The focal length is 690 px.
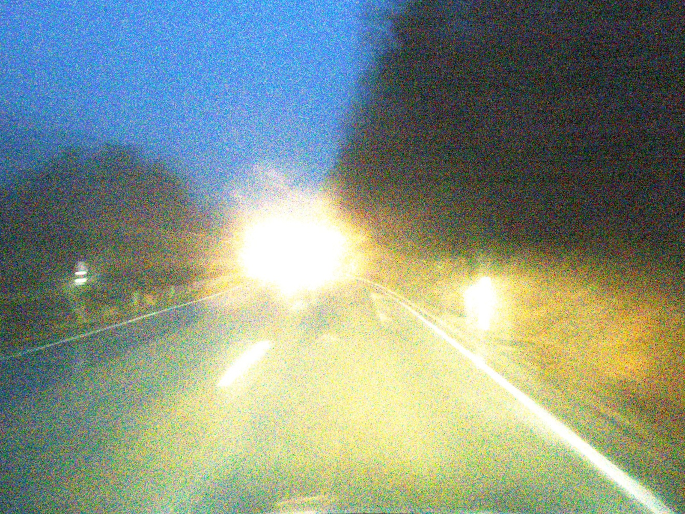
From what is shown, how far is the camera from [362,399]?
743 cm

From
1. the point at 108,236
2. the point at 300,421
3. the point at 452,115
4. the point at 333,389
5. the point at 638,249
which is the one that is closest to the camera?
the point at 300,421

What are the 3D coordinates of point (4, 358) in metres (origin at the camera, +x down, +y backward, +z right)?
(1.40, -10.15, -4.86)

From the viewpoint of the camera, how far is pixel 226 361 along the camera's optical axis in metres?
10.0

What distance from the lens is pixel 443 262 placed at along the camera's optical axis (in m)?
35.9

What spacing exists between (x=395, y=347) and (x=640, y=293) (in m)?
4.39

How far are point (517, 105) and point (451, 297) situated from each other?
6.73 m

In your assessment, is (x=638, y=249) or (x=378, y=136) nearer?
(x=638, y=249)

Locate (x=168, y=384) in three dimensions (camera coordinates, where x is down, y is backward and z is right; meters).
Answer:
(1.41, -8.18, -2.03)

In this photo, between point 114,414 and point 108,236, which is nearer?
point 114,414

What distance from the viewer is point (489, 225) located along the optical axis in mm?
27343

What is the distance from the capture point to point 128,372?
9053 mm

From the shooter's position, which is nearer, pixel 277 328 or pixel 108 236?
pixel 277 328

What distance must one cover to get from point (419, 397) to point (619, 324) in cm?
506

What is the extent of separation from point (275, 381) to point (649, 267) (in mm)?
8210

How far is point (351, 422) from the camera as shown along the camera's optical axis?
654 centimetres

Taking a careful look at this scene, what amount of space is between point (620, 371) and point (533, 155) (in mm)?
14972

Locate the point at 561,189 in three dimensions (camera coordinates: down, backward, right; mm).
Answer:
(-1802, -19206, 6143)

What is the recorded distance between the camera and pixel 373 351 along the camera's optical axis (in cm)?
1122

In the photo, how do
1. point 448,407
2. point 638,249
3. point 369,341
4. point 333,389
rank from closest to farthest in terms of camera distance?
point 448,407 → point 333,389 → point 369,341 → point 638,249

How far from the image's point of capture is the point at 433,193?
40.7 meters

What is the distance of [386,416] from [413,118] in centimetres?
2767

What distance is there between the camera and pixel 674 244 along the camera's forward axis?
37.9ft
